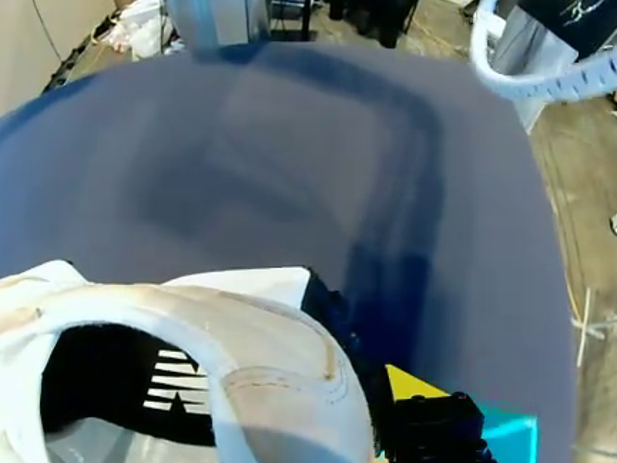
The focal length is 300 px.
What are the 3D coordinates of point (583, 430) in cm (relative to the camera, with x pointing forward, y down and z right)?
(83.3, 109.6, 145.1)

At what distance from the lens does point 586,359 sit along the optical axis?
38.52 inches

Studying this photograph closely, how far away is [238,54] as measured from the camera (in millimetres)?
521

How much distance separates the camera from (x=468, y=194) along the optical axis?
1.363ft

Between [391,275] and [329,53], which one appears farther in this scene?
[329,53]

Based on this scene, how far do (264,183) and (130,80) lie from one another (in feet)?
1.418

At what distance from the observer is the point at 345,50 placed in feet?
1.739

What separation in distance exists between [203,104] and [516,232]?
1.850 ft

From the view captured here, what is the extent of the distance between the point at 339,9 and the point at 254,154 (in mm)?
2008

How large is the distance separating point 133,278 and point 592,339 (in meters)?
1.956

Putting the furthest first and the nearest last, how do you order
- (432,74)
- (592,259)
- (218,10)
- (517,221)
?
(592,259)
(218,10)
(432,74)
(517,221)

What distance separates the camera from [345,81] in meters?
0.493

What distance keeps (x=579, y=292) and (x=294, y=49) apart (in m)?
1.736

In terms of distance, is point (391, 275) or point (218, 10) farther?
point (218, 10)

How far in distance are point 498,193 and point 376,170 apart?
8.23 inches

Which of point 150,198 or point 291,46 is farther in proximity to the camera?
point 291,46

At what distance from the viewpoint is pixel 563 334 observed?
0.333 m

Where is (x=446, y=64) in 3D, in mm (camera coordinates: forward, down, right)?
(534, -372, 282)

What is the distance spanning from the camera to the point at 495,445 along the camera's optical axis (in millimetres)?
176

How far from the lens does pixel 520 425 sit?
0.174m

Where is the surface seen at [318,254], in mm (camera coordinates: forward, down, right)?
(378, 29, 12)

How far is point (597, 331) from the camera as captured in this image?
1.031 metres

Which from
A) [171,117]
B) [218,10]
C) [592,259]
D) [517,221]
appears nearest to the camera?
[517,221]
